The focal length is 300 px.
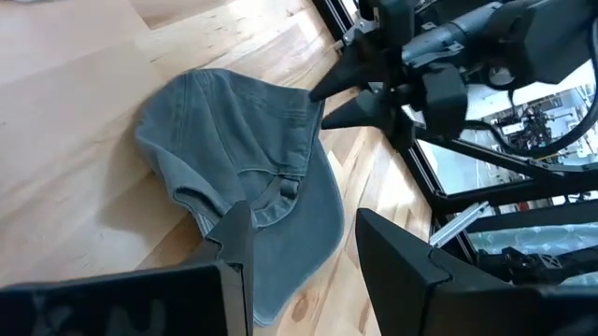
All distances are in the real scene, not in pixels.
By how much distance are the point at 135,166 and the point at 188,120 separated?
2.28 inches

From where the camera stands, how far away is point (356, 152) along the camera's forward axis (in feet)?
1.680

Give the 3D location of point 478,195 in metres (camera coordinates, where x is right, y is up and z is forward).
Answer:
(0.382, -0.054, 0.646)

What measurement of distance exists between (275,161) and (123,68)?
0.157 metres

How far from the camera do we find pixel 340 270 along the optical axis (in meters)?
0.394

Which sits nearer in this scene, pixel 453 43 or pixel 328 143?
pixel 453 43

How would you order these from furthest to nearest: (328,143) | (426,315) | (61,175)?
(328,143), (61,175), (426,315)

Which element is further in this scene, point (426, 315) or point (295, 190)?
point (295, 190)

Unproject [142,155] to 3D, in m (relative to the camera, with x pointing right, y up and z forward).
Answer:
(-0.124, 0.012, 0.235)

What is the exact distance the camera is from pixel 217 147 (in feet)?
0.896

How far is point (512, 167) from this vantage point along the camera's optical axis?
0.594 meters

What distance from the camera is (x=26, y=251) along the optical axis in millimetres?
172

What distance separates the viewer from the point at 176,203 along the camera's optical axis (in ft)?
0.812

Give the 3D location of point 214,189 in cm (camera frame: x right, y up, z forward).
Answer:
(-7.5, -1.6, 26.3)

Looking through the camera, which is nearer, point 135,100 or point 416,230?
point 135,100

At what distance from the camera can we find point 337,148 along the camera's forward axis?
0.471 meters

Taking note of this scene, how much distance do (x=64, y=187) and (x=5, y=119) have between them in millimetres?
50

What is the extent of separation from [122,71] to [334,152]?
0.296 metres

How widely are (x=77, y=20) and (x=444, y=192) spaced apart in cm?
71.1

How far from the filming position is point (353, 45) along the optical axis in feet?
1.001

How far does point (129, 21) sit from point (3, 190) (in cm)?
16.9

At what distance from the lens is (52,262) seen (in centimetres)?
17.9

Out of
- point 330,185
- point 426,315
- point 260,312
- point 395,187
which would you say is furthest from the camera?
point 395,187
